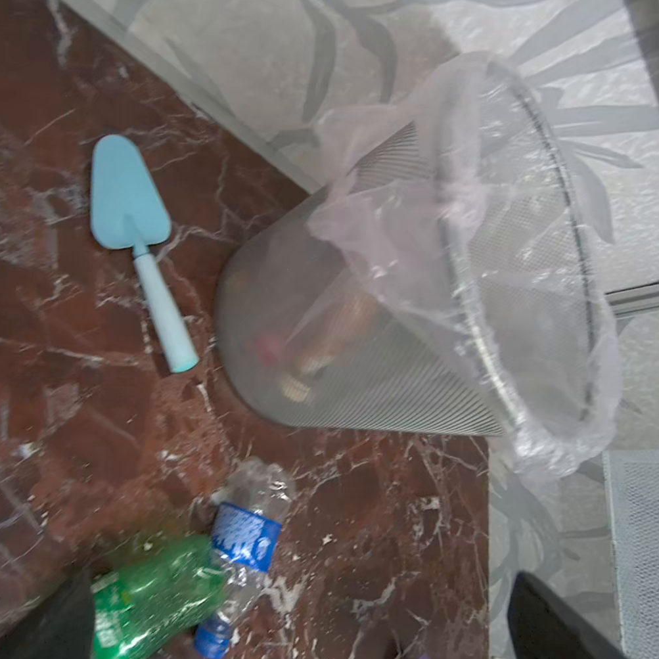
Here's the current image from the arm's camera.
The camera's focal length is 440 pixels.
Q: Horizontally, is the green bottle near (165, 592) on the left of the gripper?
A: yes
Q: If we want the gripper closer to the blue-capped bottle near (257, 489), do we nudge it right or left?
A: left
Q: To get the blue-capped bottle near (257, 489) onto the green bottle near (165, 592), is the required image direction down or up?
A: down
